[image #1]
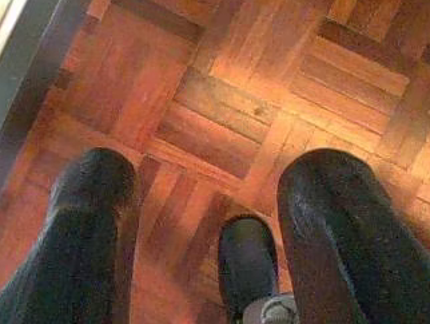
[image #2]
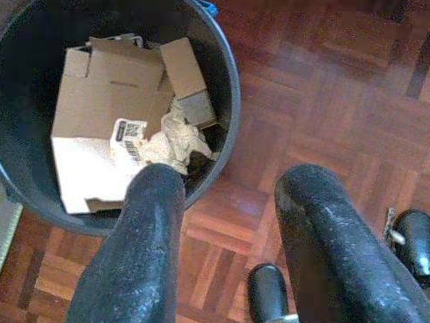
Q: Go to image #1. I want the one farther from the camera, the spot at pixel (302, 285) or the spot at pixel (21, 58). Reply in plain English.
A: Of the spot at pixel (302, 285) and the spot at pixel (21, 58), the more distant from the viewpoint is the spot at pixel (21, 58).
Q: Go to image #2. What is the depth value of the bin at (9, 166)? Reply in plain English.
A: The bin at (9, 166) is at a depth of 16.3 in.
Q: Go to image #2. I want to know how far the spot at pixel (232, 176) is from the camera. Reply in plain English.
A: The camera sees the spot at pixel (232, 176) at a depth of 27.0 in.
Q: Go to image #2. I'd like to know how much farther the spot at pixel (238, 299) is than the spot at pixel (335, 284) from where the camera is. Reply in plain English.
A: The depth gap between the spot at pixel (335, 284) and the farther spot at pixel (238, 299) is 24.2 in.
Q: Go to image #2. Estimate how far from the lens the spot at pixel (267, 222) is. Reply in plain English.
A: Relative to the camera, the spot at pixel (267, 222) sits at a depth of 26.7 in.
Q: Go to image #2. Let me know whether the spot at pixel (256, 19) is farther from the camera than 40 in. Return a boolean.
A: False
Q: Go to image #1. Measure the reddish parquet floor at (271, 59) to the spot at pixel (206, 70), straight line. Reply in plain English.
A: Measured in 3D, the distance from the reddish parquet floor at (271, 59) to the spot at pixel (206, 70) is 3.1 in.
